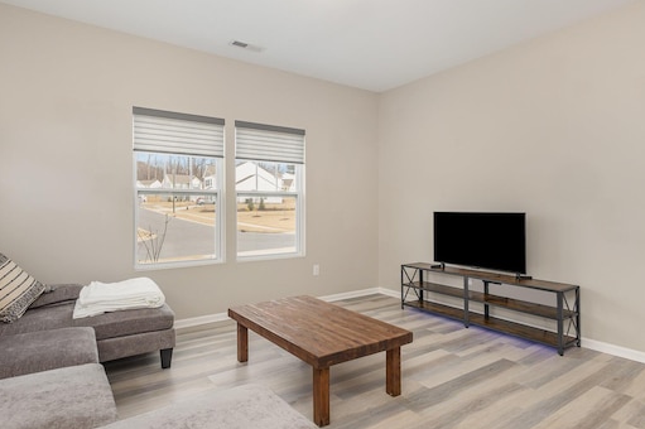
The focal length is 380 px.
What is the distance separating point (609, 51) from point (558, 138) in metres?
0.75

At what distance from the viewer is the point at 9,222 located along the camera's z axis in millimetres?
2899

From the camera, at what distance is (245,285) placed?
13.6ft

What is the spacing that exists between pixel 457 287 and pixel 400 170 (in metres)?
1.59

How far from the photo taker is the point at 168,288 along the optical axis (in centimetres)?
366

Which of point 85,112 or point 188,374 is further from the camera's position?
point 85,112

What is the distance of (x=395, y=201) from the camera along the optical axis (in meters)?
5.11

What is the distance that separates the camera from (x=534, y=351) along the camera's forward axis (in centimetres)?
329

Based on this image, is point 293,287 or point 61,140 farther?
point 293,287

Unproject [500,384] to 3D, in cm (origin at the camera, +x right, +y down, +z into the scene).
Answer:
(118, 113, 268)

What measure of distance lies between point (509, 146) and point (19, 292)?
14.3ft

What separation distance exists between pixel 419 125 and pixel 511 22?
160cm

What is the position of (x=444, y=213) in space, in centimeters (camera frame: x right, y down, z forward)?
(132, -1, 427)

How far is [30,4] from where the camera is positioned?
2.87 meters

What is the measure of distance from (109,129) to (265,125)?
5.29 feet

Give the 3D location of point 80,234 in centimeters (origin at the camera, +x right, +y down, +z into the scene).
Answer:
(-211, 17, 320)

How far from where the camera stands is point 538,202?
3716 millimetres

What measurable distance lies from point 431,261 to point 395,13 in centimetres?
278

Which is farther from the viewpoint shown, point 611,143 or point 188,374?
point 611,143

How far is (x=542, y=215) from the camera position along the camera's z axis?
369 cm

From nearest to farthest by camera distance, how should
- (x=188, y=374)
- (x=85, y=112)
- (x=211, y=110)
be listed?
(x=188, y=374) → (x=85, y=112) → (x=211, y=110)

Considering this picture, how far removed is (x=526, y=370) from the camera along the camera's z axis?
292 centimetres

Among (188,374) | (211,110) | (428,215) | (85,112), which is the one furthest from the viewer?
(428,215)
